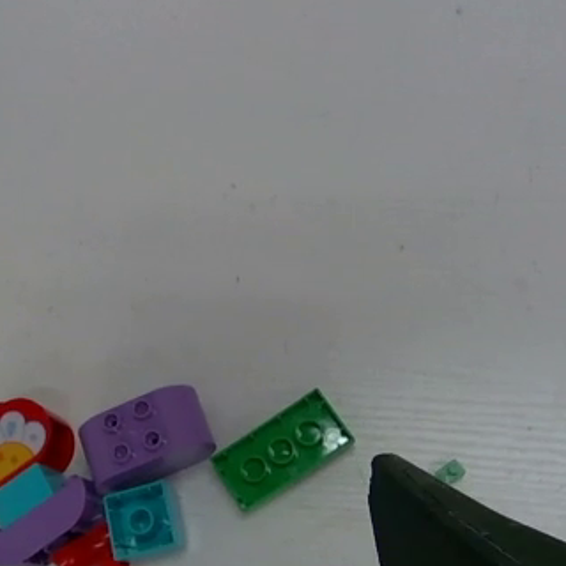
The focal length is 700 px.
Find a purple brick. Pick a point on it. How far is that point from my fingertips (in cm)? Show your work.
Where the fingertips would meet: at (166, 472), depth ≈ 14.9 cm
Purple brick: at (149, 437), depth ≈ 32.6 cm
Forward = object depth - fingertip depth = 32.6 - 14.9 = 17.7 cm
Right of the fingertips ≈ -1.4 cm
Down from the fingertips ≈ 0.7 cm
Straight-line distance = sqrt(forward^2 + right^2 + down^2) = sqrt(17.7^2 + (-1.4)^2 + 0.7^2) = 17.8 cm
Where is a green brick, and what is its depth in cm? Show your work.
Location: (303, 437)
Edges: (226, 487), (337, 415)
Span in pixels = sqrt((337 - 226)^2 + (487 - 415)^2) = 132 px
Physical span ≈ 6.5 cm
Distance = focal length * physical span / span in pixels = 700 * 6.5 / 132 = 34.5 cm
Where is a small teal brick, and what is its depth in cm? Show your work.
Location: (145, 526)
Edges: (137, 487), (151, 555)
Span in pixels = sqrt((151 - 137)^2 + (555 - 487)^2) = 69 px
Physical span ≈ 3.3 cm
Distance = focal length * physical span / span in pixels = 700 * 3.3 / 69 = 33.5 cm
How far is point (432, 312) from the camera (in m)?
0.35
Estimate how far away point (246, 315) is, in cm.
37.6
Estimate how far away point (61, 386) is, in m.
0.39
